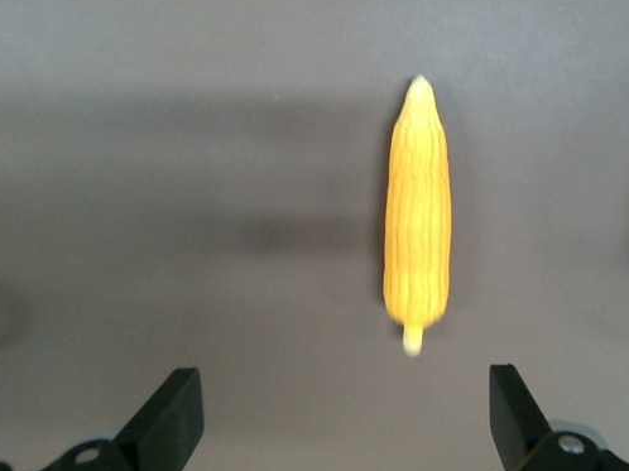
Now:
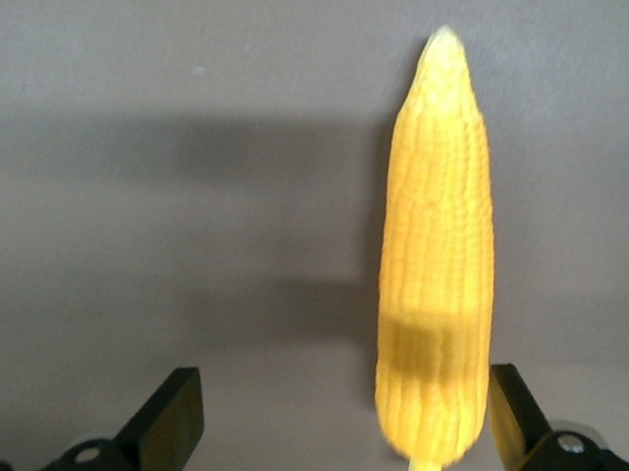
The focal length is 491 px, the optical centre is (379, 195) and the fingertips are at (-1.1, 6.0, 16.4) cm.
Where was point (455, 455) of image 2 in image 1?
[429, 319]
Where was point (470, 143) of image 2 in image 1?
[435, 144]
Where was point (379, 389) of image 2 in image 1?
[385, 283]
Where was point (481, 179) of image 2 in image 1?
[442, 165]
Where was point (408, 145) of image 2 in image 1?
[400, 145]
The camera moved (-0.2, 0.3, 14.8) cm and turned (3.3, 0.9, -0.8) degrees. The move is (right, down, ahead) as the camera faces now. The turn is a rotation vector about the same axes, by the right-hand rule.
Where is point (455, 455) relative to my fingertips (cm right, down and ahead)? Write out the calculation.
Match in image 1: (429, 319)
Lens distortion: small
Without the rotation = (429, 319) rotated by (-3.3, -0.9, 0.8) degrees = (420, 350)
Disparity in y = 350 - 455 = -105 px
Pixels from centre = 350 - 195 = 155 px
Depth = (focal length × move down - pixels from centre × move ahead) / disparity = (491 × 0.3 - 155 × 14.8) / (-105) = (147.3 - 2294) / (-105) = -2146.7 / (-105) = 20.4 cm
Right of the camera = (x - centre x) × depth / focal length = (455 - 379) × 20.4 / 491 = 3.2 cm
Down from the camera = (y - centre y) × depth / focal length = (455 - 195) × 20.4 / 491 = 10.8 cm
Offset = (right, down, depth) - fingertips = (3.2, 10.8, 20.4) - (-1.1, 6.0, 16.4) = (4.3, 4.8, 4.0) cm
Between the fingers? no
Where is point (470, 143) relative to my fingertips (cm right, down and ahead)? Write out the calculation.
Match in image 1: (435, 144)
Lens distortion: small
Without the rotation = (435, 144) rotated by (-3.3, -0.9, 0.8) degrees = (427, 173)
Disparity in x = 427 - 470 = -43 px
Pixels from centre = 427 - 379 = 48 px
Depth = (focal length × move right - pixels from centre × move ahead) / disparity = (491 × (-0.2) - 48 × 14.8) / (-43) = (-98.2 - 710.4) / (-43) = -808.6 / (-43) = 18.8 cm
Right of the camera = (x - centre x) × depth / focal length = (470 - 379) × 18.8 / 491 = 3.5 cm
Down from the camera = (y - centre y) × depth / focal length = (143 - 195) × 18.8 / 491 = -2.0 cm
Offset = (right, down, depth) - fingertips = (3.5, -2.0, 18.8) - (-1.1, 6.0, 16.4) = (4.6, -8.0, 2.4) cm
Between the fingers? no
